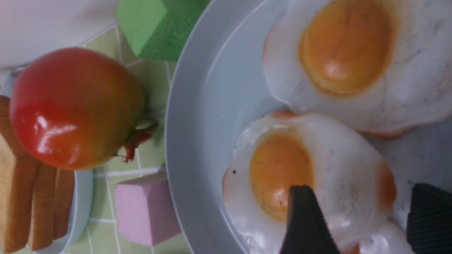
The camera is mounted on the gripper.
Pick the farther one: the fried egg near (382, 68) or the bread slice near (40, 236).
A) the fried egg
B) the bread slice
B
